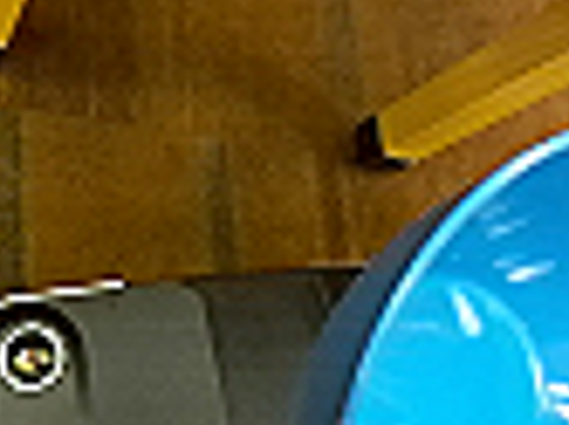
Input: How much farther into the scene does the point at [366, 215] lie than the point at [106, 318]?
Output: approx. 58.4 cm
Input: Between the point at [366, 215] and the point at [421, 202], how far is it?
Output: approx. 14.2 cm
Input: Say how far the point at [140, 10] is from the point at [106, 318].
Output: approx. 60.6 cm
